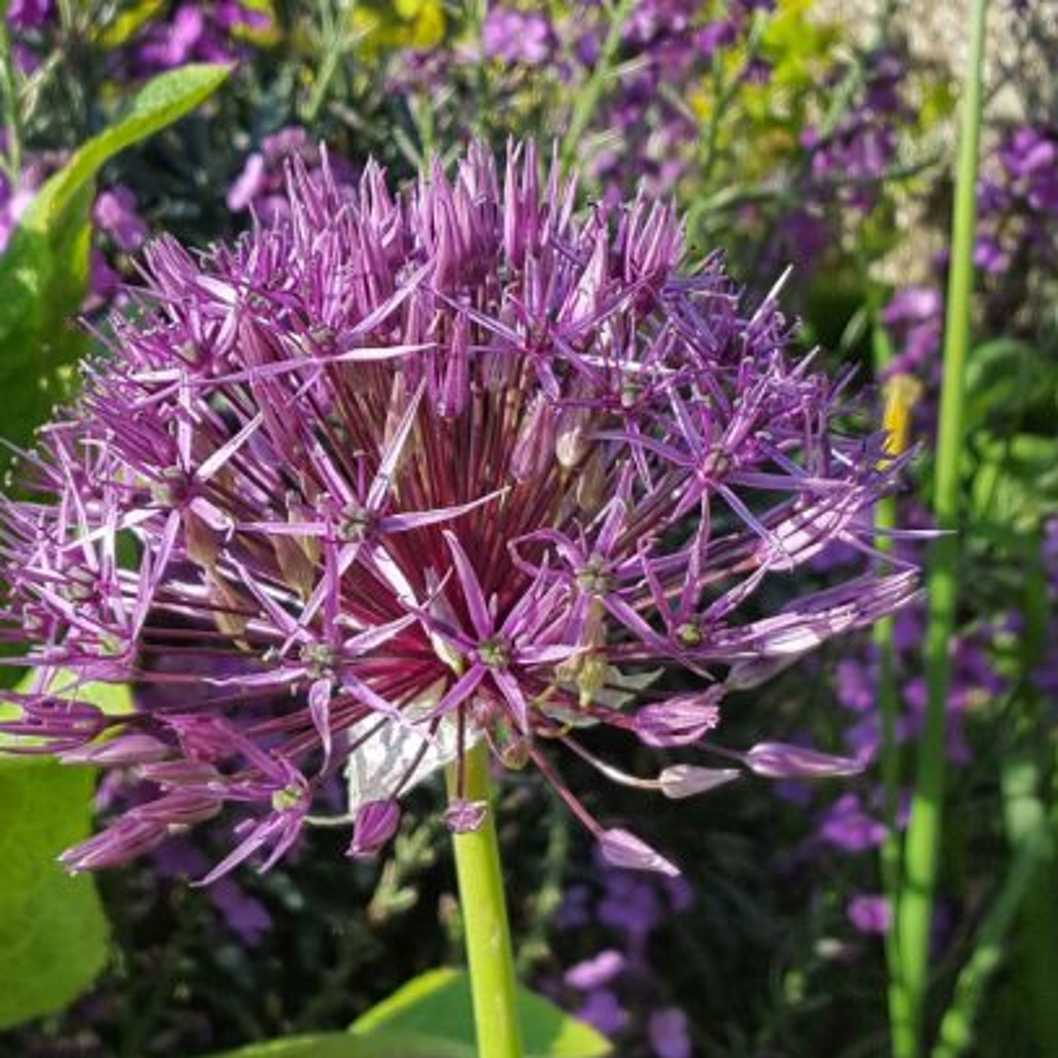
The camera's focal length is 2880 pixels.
1. Which is nearer in depth, the green leaf at x=14, y=352 or the allium seed pod at x=430, y=505?
Depth-wise, of the green leaf at x=14, y=352 and the allium seed pod at x=430, y=505, the nearer is the allium seed pod.
2. please estimate depth for the flower bud at x=799, y=762
(Unit: centimeters)
The flower bud at x=799, y=762 lies at roughly 36.6 cm from the camera.
3. Roughly how long would you say the flower bud at x=799, y=762 is in centimeters?
The maximum extent of the flower bud at x=799, y=762 is roughly 1.5 cm.
